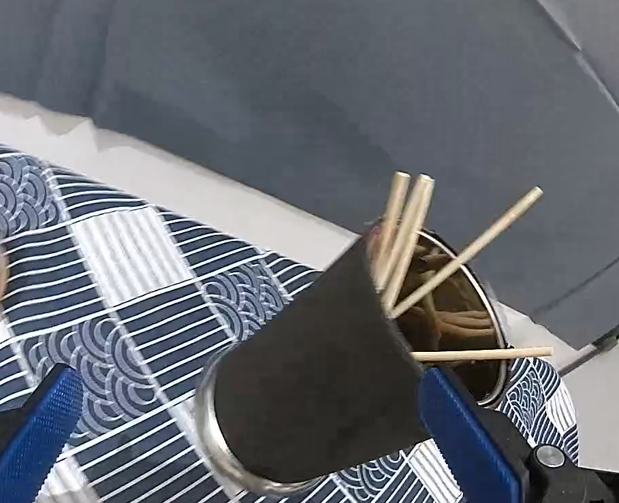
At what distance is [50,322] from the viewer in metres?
0.222

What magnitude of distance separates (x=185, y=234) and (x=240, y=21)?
0.176 meters

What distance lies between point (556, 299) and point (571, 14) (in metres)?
0.450

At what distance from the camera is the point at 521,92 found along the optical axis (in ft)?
1.083

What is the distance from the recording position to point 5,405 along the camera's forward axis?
17.7 cm

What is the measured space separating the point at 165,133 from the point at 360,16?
0.649ft

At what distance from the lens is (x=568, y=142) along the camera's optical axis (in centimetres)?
37.0

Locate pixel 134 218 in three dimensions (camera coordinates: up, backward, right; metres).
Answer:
(0.026, -0.306, -0.136)

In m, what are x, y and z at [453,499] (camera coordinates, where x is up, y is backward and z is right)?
(-0.230, -0.328, 0.144)

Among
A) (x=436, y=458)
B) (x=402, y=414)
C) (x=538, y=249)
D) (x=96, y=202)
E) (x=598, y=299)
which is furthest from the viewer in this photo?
(x=598, y=299)

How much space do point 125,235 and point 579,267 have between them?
59.1 cm

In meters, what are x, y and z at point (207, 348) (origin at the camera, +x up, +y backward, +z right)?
(-0.069, -0.284, -0.071)

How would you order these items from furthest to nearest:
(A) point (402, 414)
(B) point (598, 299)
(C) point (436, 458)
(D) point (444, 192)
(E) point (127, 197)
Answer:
1. (B) point (598, 299)
2. (D) point (444, 192)
3. (C) point (436, 458)
4. (E) point (127, 197)
5. (A) point (402, 414)

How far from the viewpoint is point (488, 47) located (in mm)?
300

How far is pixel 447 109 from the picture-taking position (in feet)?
1.135

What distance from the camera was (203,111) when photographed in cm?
34.0

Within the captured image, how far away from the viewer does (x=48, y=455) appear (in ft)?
0.250

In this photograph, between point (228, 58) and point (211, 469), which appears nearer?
point (211, 469)

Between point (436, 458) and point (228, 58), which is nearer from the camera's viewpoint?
point (228, 58)

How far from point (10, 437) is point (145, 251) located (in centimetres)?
24.5

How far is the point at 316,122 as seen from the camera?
354 mm

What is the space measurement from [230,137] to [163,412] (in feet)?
0.790

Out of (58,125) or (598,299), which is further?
(598,299)
